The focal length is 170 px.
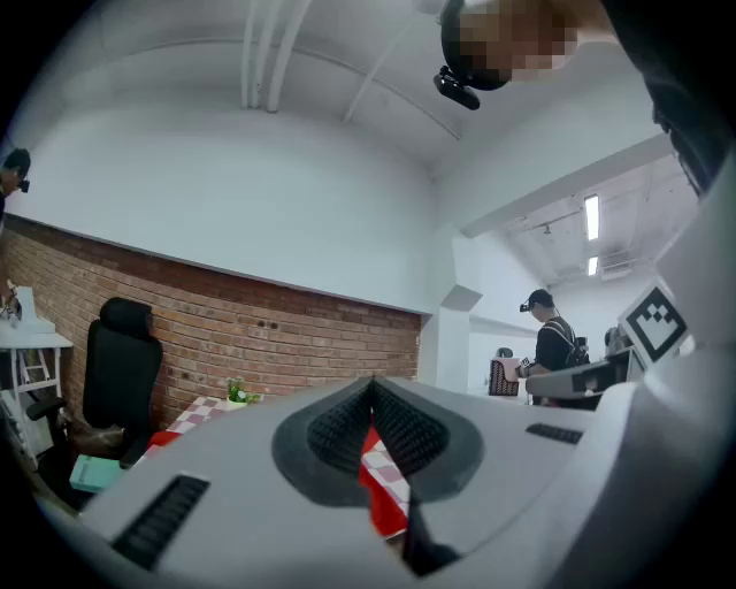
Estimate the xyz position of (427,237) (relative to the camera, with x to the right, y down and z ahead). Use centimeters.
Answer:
(50.5, -48.5, 142.8)

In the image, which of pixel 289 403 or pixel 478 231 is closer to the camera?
pixel 289 403

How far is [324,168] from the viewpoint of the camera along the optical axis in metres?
1.054

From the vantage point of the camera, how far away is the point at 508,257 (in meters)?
2.397

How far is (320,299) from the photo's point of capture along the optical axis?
1042 millimetres

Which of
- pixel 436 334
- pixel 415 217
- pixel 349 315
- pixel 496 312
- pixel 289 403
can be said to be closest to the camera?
pixel 289 403

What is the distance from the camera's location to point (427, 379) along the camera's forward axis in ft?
3.909

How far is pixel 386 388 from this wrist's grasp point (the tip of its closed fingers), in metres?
0.019

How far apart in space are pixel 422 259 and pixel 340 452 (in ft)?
4.566

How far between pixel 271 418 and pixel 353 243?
1.071m

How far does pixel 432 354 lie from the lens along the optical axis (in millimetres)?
1210

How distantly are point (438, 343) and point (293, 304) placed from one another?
3.349 ft

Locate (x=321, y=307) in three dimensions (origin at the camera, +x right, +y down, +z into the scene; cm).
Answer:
(-29.1, 8.8, 103.8)

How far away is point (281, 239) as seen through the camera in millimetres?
851

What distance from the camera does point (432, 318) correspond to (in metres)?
1.299

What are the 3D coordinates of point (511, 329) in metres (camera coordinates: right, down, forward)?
(2.188, 0.560, 2.212)

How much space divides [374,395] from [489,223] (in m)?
1.589

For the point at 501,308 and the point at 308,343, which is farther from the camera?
the point at 501,308

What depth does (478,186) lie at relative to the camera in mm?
1183

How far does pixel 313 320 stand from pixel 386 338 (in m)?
0.535

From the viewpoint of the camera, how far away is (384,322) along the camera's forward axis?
1234 mm

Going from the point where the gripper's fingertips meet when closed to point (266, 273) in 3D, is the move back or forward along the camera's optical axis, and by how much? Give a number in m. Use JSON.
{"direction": "forward", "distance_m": 0.680}

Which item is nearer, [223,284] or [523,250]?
[223,284]

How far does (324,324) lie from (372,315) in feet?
1.103

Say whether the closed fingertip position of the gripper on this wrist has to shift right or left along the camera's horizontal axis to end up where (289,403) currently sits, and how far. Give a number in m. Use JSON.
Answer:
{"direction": "left", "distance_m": 0.046}

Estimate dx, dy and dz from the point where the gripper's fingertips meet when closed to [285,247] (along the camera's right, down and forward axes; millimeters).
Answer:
(-450, -295, 747)

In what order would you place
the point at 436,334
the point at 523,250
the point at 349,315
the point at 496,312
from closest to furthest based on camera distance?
the point at 349,315 < the point at 436,334 < the point at 496,312 < the point at 523,250
